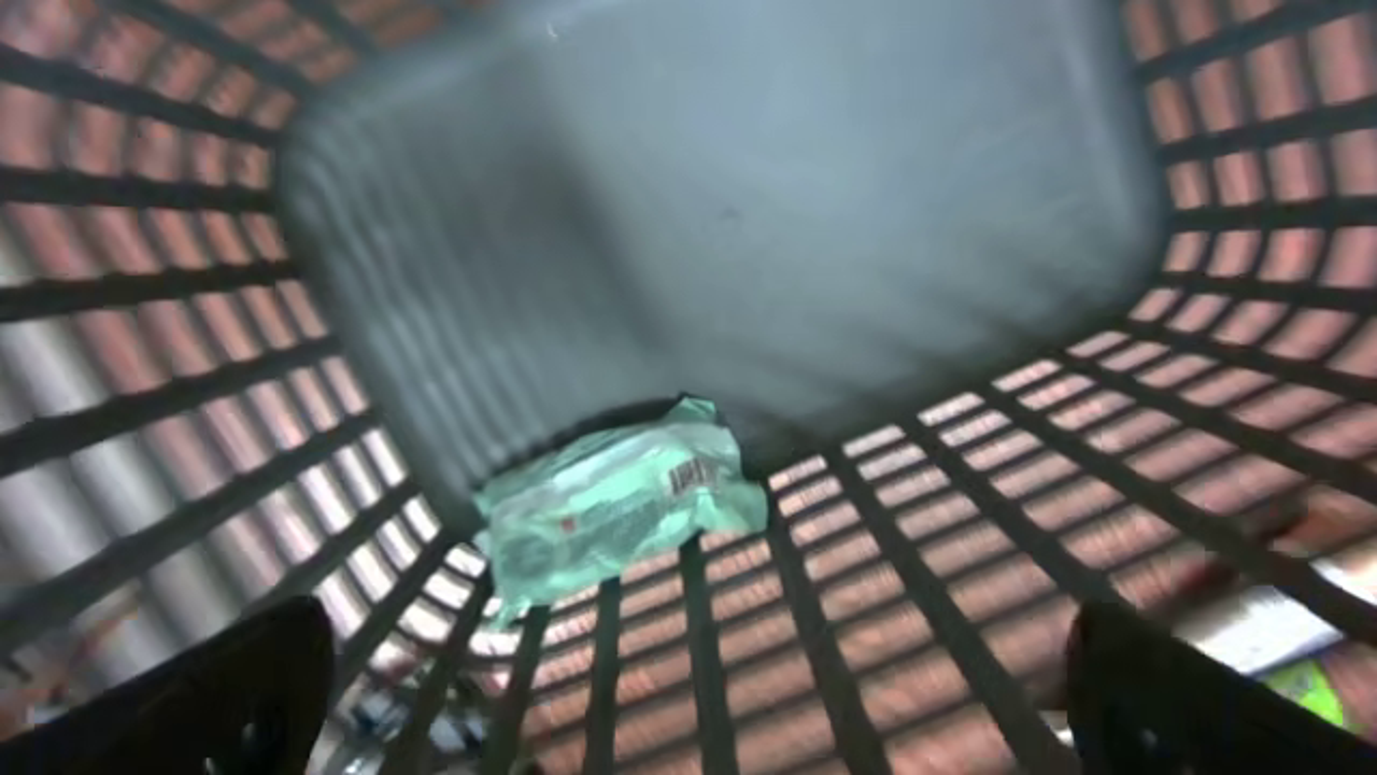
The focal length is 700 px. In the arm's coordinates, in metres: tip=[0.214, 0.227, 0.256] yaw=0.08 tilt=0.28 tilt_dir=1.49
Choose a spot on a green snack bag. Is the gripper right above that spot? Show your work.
Green snack bag: pixel (614, 498)
Spot straight below the gripper: (667, 370)
Offset right in the image ≈ -0.023 m
Offset up in the image ≈ -0.046 m
Image right, in the arm's axes = (cos(yaw), sin(yaw)) = (cos(0.08), sin(0.08)) = (0.997, 0.080)
Image up, in the arm's axes = (-sin(yaw), cos(yaw)) = (-0.080, 0.997)
Move = offset right × image right + offset up × image up = -0.023 × (0.997, 0.080) + (-0.046) × (-0.080, 0.997) = (-0.019, -0.048) m
Goal = tip + move = (0.214, 0.227) + (-0.019, -0.048) = (0.195, 0.179) m
Distance to move = √((-0.019)² + (-0.048)²) = 0.052 m
Lined up (within 0.02 m)? 0.052 ≥ 0.02, so no
